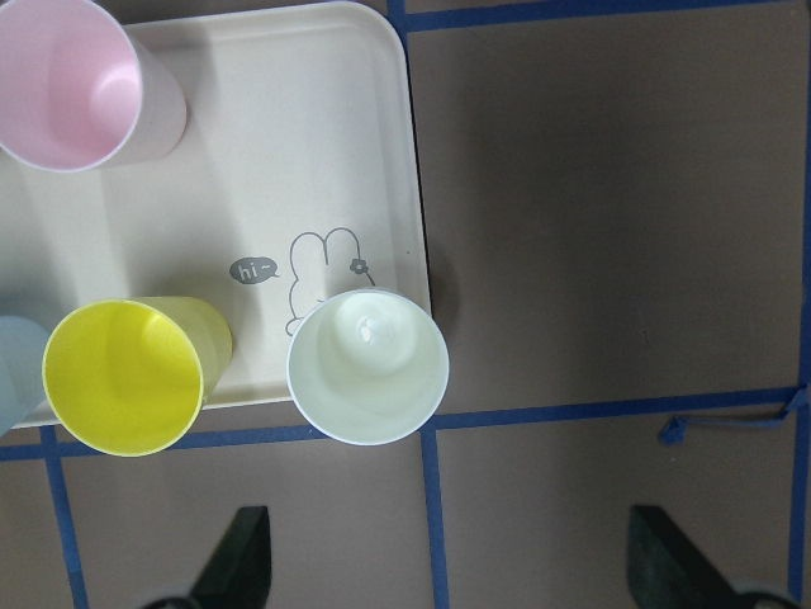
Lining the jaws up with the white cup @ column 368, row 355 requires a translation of 3.9 cm left and 0.4 cm up.
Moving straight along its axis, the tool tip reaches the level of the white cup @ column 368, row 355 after 20.3 cm.
